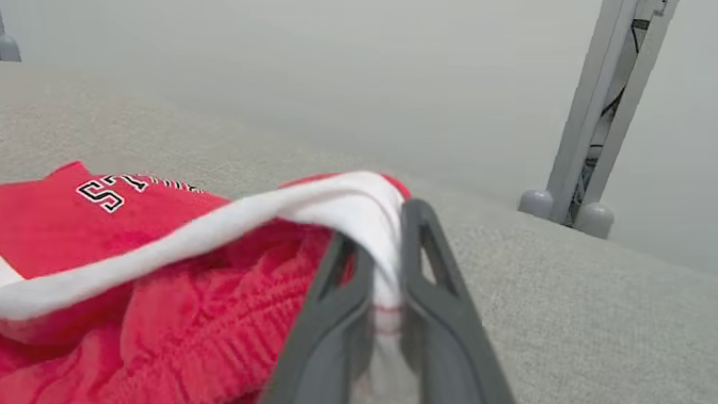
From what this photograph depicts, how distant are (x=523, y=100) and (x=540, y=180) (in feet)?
0.35

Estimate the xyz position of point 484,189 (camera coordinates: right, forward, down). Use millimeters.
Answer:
(163, 679, -17)

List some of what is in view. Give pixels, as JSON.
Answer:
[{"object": "garment", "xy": [124, 343]}]

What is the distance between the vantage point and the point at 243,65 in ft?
2.45

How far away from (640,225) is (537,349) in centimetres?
44.9

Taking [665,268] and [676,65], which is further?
[676,65]

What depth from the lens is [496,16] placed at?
570mm

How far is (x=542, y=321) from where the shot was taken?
0.903ft

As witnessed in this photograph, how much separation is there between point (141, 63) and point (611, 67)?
685mm

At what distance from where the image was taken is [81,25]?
0.86 m

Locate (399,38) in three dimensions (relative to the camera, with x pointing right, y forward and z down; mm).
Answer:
(49, 629, -199)

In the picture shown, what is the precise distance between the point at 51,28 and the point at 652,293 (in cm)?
97.5

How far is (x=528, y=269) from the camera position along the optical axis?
31.6cm

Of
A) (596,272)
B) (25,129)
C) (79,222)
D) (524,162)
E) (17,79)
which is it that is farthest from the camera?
(524,162)

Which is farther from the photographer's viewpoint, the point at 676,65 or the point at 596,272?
the point at 676,65

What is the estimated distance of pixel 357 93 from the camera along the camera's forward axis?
690 mm

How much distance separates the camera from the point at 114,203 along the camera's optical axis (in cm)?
23.9

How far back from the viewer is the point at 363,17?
2.090 feet
